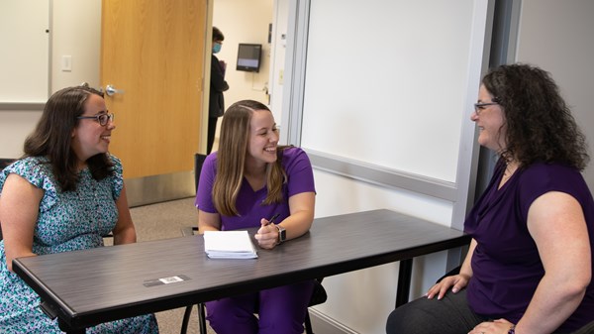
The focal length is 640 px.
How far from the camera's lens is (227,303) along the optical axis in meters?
2.29

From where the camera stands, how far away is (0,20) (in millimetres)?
4426

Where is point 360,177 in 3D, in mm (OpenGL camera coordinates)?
(289, -49, -2883)

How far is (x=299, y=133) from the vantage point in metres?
3.22

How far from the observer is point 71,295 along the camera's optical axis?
1574 millimetres

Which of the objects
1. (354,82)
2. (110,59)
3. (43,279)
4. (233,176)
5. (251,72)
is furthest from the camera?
(251,72)

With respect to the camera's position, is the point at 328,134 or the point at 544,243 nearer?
the point at 544,243

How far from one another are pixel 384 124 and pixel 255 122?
2.19 feet

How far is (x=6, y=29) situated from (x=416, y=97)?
3.19m

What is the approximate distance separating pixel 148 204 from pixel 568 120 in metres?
4.15

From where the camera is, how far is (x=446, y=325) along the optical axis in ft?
6.73

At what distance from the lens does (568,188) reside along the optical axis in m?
1.75

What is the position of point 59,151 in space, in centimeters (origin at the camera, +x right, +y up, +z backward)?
(-78, 5, -208)

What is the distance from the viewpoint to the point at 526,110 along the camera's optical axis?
1.88m

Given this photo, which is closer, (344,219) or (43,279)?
(43,279)

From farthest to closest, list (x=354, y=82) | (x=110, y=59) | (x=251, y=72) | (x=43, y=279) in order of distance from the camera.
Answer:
(x=251, y=72) → (x=110, y=59) → (x=354, y=82) → (x=43, y=279)

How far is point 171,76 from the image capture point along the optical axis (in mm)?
5438

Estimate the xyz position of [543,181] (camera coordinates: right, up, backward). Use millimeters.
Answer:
(688, -42, -1779)

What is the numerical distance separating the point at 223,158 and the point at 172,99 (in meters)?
3.23

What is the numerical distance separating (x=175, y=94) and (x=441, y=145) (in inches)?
134

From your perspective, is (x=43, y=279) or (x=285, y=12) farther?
(x=285, y=12)

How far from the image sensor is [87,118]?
6.97 ft

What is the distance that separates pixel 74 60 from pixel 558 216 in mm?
4181
